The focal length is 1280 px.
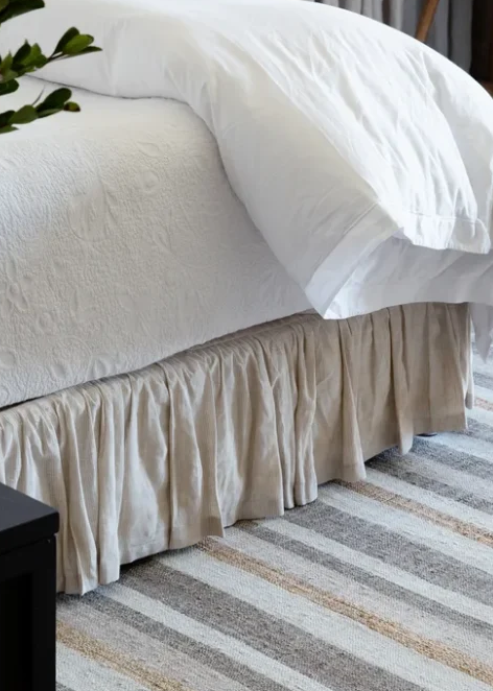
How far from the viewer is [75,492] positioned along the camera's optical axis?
1.56 m

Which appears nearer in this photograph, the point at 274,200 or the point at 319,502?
the point at 274,200

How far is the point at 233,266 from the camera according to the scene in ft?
5.44

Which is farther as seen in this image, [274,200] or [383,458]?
[383,458]

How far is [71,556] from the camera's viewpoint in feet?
5.18

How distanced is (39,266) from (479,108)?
73 cm

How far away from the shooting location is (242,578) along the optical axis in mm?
1653

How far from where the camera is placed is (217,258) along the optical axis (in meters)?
1.64

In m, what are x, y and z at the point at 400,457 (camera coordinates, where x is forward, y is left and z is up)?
(2.01, -0.24, -0.18)

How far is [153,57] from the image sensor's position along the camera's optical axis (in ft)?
5.48

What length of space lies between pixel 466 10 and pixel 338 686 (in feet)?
13.5

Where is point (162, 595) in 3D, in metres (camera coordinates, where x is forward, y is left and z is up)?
(1.61, 0.11, -0.31)

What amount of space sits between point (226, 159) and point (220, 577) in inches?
21.1

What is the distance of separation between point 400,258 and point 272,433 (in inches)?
11.8

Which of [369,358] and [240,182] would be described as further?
[369,358]

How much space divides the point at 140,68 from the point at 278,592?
71cm

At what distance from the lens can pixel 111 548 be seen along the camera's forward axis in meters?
1.60

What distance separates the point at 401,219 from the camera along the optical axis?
158 cm

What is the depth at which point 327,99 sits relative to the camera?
163cm

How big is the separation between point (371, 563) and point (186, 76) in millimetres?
683

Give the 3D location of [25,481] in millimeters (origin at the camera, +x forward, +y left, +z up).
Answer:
(1504, 259, -160)
